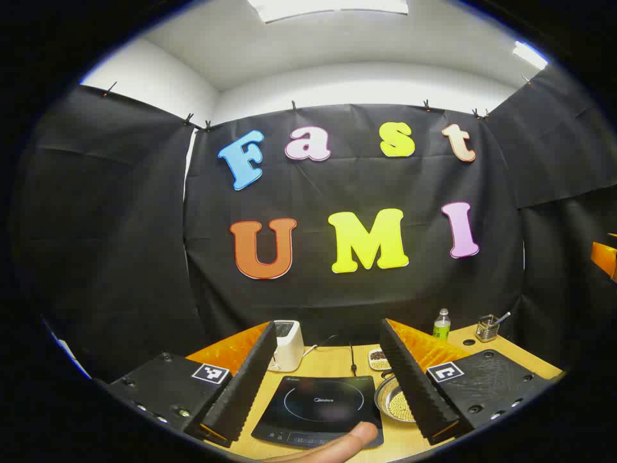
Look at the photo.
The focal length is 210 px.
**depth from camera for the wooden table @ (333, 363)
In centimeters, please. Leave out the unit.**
56.8

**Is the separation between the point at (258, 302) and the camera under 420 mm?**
nope

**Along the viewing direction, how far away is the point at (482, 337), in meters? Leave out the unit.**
0.430

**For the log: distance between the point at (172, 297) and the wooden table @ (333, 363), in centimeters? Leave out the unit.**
74.1

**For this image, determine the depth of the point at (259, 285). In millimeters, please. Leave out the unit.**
861

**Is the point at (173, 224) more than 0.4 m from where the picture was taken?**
yep

